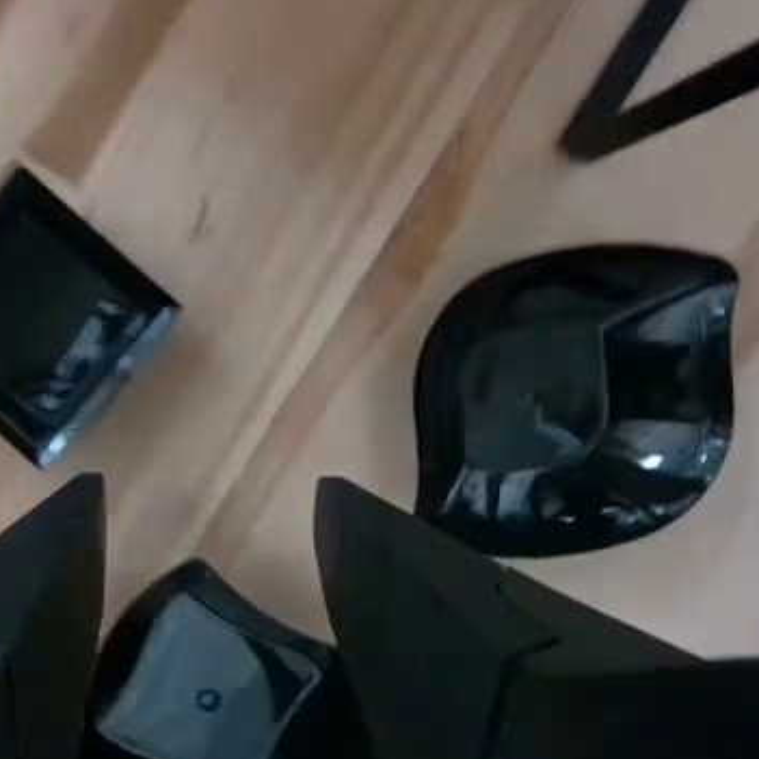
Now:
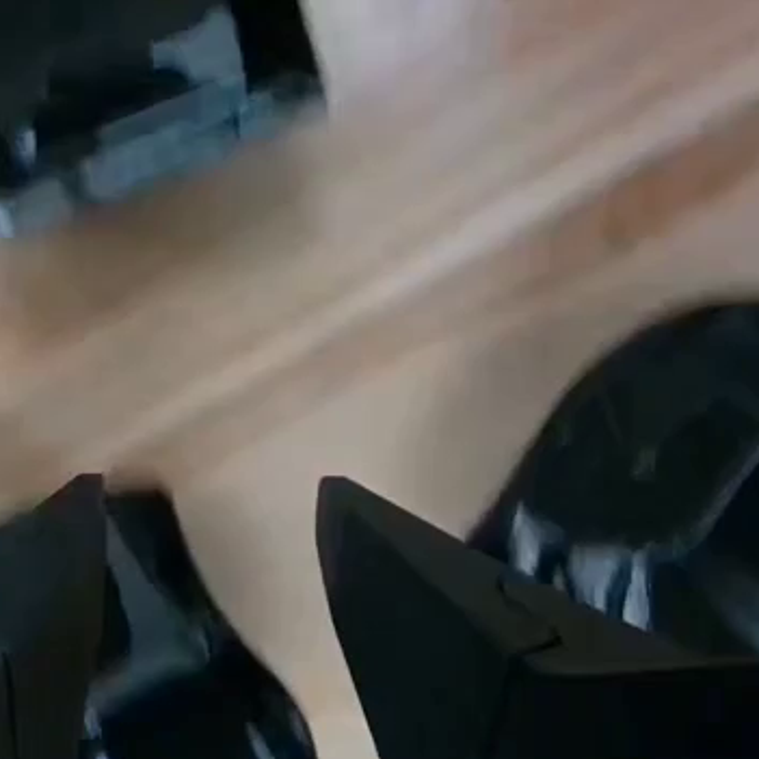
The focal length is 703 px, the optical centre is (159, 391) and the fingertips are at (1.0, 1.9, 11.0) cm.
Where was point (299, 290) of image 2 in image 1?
[238, 404]
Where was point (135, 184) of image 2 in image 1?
[107, 394]
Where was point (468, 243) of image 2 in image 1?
[322, 326]
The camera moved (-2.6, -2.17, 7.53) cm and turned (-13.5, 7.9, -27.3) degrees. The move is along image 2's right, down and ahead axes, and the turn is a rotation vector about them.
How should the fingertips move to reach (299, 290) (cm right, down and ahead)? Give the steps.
In image 1: (238, 404)
Lens distortion: small
Without the rotation = (238, 404) rotated by (13.5, -7.9, 27.3) degrees = (169, 255)
Parallax in x = 169 - 299 = -130 px
Pixels from centre = 169 - 159 = 10 px
Depth = (focal length * move right - pixels from centre * move ahead) / parallax = (703 * (-2.6) - 10 * 7.53) / (-130) = (-1827.8 - 75.3) / (-130) = -1903.1 / (-130) = 14.6 cm
Right of the camera = (x - centre x) * depth / focal length = (299 - 159) * 14.6 / 703 = 2.9 cm
Down from the camera = (y - centre y) * depth / focal length = (290 - 391) * 14.6 / 703 = -2.1 cm
From the fingertips = (right, down, depth) - fingertips = (2.9, -2.1, 14.6) - (1.0, 1.9, 11.0) = (1.9, -4.0, 3.6) cm
Would the fingertips close on that exact spot? no
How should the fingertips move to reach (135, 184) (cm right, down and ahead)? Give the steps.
In image 1: (107, 394)
Lens distortion: small
Without the rotation = (107, 394) rotated by (13.5, -7.9, 27.3) degrees = (53, 181)
Parallax in x = 53 - 135 = -82 px
Pixels from centre = 53 - 159 = -106 px
Depth = (focal length * move right - pixels from centre * move ahead) / parallax = (703 * (-2.6) - (-106) * 7.53) / (-82) = (-1827.8 - (-798.18)) / (-82) = -1029.62 / (-82) = 12.6 cm
Right of the camera = (x - centre x) * depth / focal length = (135 - 159) * 12.6 / 703 = -0.4 cm
Down from the camera = (y - centre y) * depth / focal length = (184 - 391) * 12.6 / 703 = -3.7 cm
From the fingertips = (right, down, depth) - fingertips = (-0.4, -3.7, 12.6) - (1.0, 1.9, 11.0) = (-1.4, -5.6, 1.6) cm
Would the fingertips close on that exact spot? no
